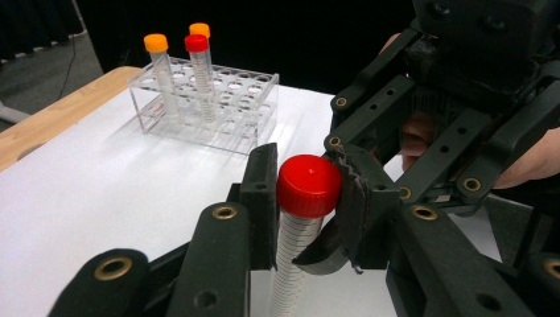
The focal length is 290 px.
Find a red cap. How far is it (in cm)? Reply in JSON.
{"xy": [309, 180], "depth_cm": 9.4}
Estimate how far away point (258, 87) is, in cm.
33.3
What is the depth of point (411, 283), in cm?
6.8
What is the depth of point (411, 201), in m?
0.103
